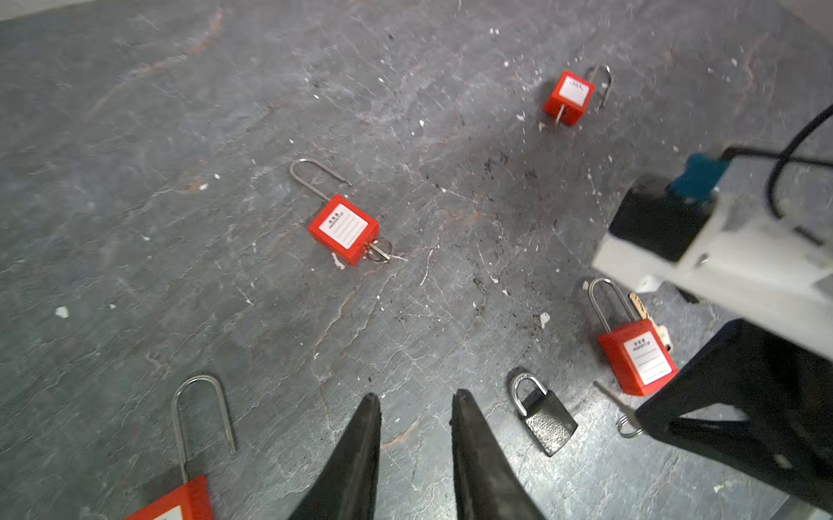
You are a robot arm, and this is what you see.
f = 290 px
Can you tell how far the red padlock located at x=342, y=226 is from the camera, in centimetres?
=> Looks like 24.0 centimetres.
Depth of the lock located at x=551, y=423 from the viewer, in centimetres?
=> 21.3 centimetres, roughly.
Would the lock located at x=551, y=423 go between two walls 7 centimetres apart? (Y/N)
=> Y
